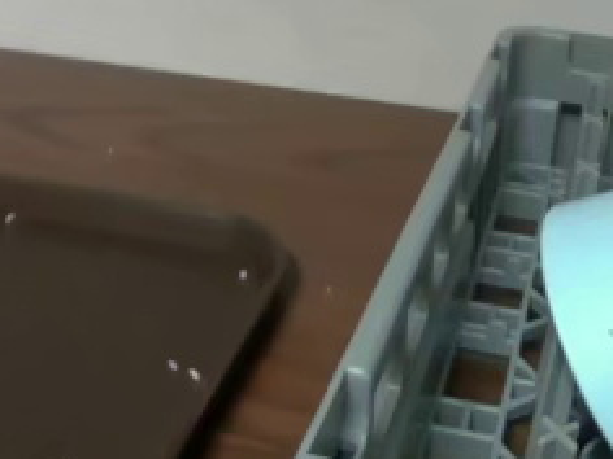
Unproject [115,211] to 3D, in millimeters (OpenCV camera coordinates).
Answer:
(-95, -9, 469)

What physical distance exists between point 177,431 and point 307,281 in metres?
0.115

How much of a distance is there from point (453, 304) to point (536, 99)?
19.5cm

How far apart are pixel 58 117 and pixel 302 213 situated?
0.195 metres

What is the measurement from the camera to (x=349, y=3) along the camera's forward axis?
591 millimetres

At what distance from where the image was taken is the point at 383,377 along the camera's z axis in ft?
0.844

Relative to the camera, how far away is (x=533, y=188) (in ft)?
1.564

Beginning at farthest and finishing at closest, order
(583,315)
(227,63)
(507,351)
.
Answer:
(227,63)
(507,351)
(583,315)

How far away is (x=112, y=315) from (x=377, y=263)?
0.129 meters

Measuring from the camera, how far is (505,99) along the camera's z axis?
18.20 inches

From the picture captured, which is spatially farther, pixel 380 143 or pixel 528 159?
pixel 380 143

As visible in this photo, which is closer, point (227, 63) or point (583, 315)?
point (583, 315)

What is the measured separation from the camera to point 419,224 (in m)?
0.284

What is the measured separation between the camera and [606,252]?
0.245 m

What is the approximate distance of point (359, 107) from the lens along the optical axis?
613 mm

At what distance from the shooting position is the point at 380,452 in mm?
247

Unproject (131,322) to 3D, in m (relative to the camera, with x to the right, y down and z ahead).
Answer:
(-0.075, 0.042, 0.399)

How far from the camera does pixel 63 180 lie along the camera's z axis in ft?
1.686

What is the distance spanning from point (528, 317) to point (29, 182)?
27.3 centimetres

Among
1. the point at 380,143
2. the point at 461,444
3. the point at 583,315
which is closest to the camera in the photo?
the point at 583,315

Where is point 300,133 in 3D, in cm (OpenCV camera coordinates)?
(-0.1, -6.4, 57.2)

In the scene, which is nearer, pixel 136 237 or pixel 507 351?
pixel 507 351

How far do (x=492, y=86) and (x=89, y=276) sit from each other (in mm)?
213
